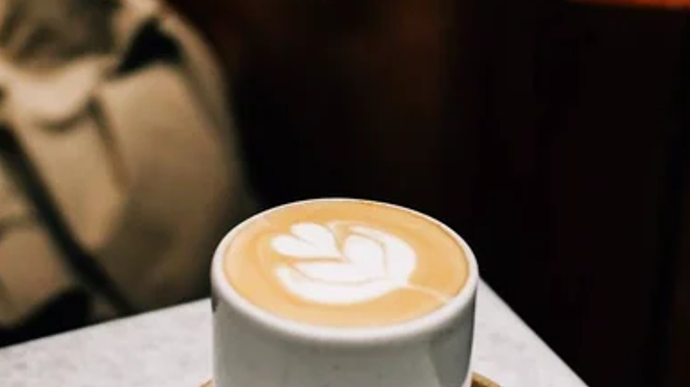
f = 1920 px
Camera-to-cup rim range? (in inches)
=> 23.5 in
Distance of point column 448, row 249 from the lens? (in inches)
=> 25.6 in
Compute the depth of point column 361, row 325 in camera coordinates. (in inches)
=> 23.8 in
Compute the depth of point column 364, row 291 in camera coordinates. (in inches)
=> 24.6 in
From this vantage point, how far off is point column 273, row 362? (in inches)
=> 23.8 in
